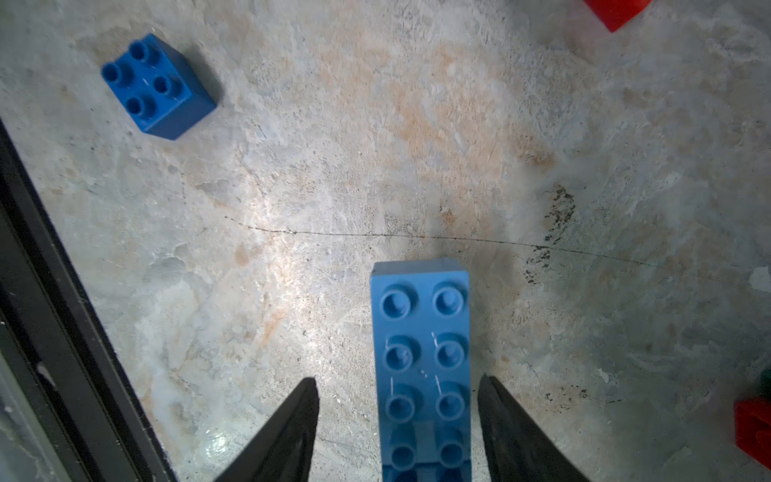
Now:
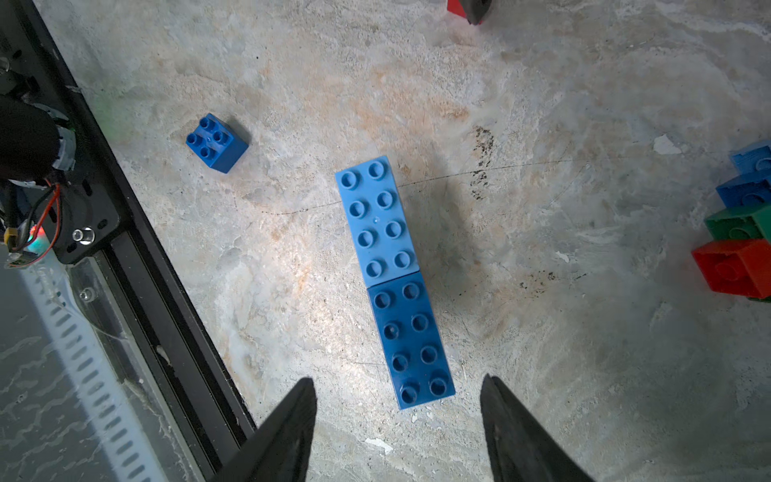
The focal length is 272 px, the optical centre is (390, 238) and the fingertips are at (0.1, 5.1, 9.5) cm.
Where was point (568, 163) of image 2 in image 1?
[650, 268]
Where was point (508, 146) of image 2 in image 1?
[589, 226]
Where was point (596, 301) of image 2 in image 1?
[620, 430]
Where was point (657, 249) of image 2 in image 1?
[703, 392]
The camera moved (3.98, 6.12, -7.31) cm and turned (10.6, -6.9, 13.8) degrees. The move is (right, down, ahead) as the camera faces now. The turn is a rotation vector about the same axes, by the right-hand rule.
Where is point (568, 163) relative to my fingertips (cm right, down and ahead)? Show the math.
Same point in image 1: (650, 268)
Lens distortion: small
With the camera's turn undone = (650, 268) rotated by (-10.6, 6.9, -13.8) degrees = (733, 249)
Parallax in x = 733 - 568 = 165 px
Pixels from centre = 733 - 390 = 343 px
Depth = (focal length * move right - pixels from centre * move ahead) / parallax = (272 * 3.98 - 343 * (-7.31)) / 165 = (1082.56 - (-2507.33)) / 165 = 3589.89 / 165 = 21.8 cm
Right of the camera: about 14.3 cm
Down from the camera: about -5.6 cm
From the fingertips = (right, down, depth) - fingertips = (14.3, -5.6, 21.8) - (0.1, 5.1, 9.5) = (14.2, -10.7, 12.3) cm
If I closed now, would that point be between the fingertips? no
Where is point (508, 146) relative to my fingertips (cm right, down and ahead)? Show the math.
Same point in image 1: (589, 226)
Lens distortion: small
With the camera's turn undone = (589, 226) rotated by (-10.6, 6.9, -13.8) degrees = (639, 221)
Parallax in x = 639 - 508 = 131 px
Pixels from centre = 639 - 390 = 249 px
Depth = (focal length * move right - pixels from centre * move ahead) / parallax = (272 * 3.98 - 249 * (-7.31)) / 131 = (1082.56 - (-1820.19)) / 131 = 2902.75 / 131 = 22.2 cm
Right of the camera: about 9.6 cm
Down from the camera: about -7.0 cm
From the fingertips = (right, down, depth) - fingertips = (9.6, -7.0, 22.2) - (0.1, 5.1, 9.5) = (9.5, -12.1, 12.7) cm
If I closed now, would that point be between the fingertips? no
